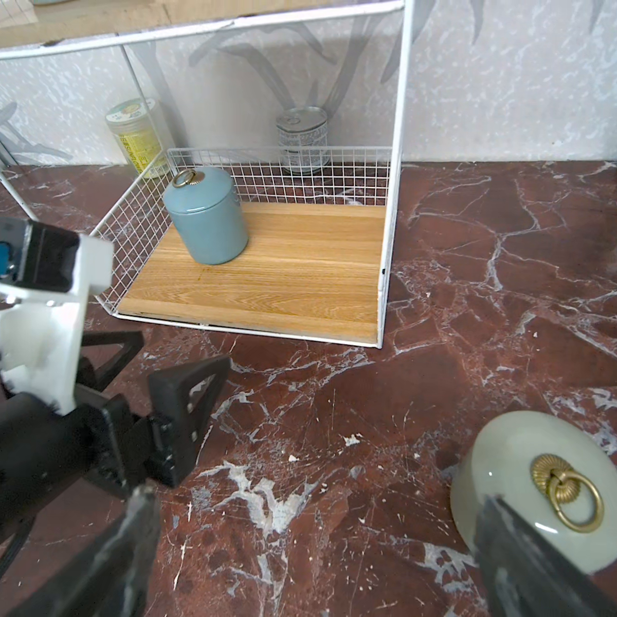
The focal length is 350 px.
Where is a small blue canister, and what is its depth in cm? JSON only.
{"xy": [201, 200], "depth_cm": 35.3}
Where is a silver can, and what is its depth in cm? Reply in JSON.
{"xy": [301, 123], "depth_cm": 49.2}
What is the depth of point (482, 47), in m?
0.434
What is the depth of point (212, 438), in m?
0.302
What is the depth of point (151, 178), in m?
0.568
